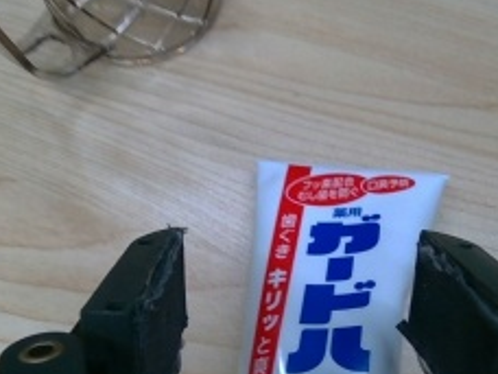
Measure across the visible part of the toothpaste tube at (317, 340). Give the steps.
Physical size ≈ 3.9 cm
Edge pixels: (244, 332), (398, 350)
Size in the image = √((398 − 244)² + (350 − 332)²) = 155 px
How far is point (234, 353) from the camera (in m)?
0.147
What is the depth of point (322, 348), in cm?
11.6
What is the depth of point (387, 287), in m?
0.120
